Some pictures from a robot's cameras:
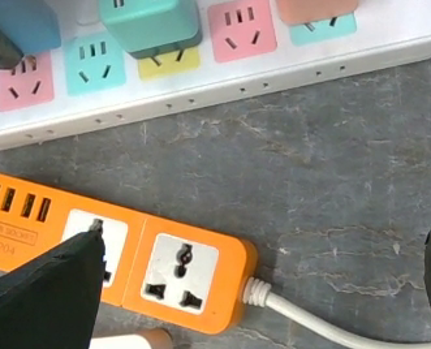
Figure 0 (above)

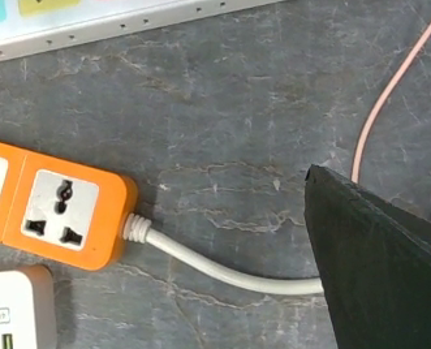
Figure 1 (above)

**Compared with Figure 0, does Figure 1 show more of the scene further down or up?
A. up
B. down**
B

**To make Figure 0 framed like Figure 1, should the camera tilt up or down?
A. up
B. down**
B

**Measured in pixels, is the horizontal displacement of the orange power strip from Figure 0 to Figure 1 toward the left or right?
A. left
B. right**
A

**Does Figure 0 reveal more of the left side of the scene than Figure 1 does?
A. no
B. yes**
B

